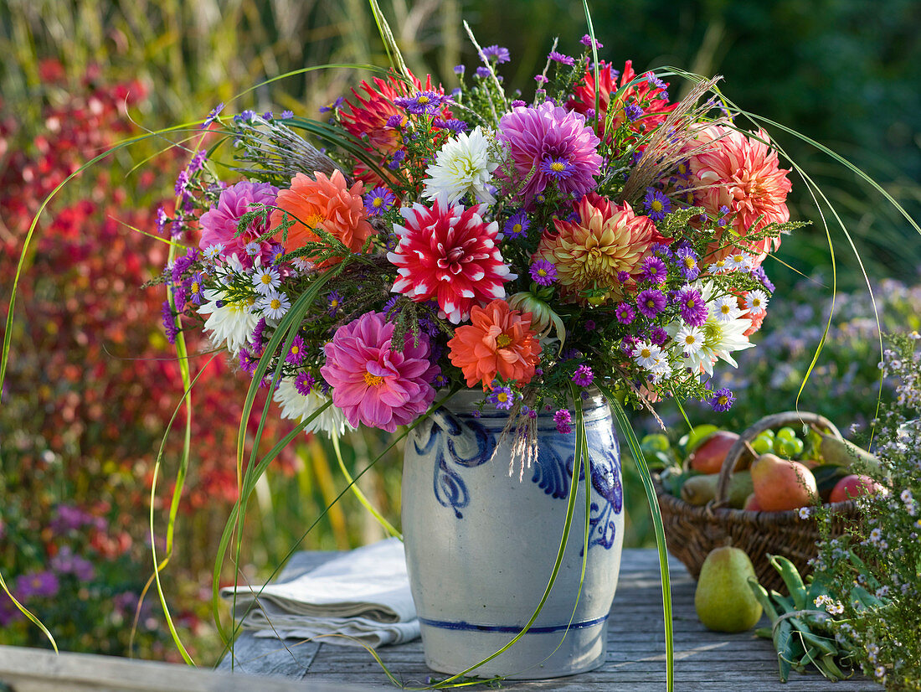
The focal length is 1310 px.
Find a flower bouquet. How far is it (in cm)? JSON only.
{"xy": [481, 248], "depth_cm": 114.9}
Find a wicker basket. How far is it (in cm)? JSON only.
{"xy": [747, 524], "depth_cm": 146.3}
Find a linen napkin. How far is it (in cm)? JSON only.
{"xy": [337, 601], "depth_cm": 151.8}
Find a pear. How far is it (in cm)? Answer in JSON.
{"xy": [727, 591], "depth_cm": 141.1}
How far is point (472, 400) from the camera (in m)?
1.272
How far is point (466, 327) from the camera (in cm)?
115.5
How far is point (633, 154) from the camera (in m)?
1.267
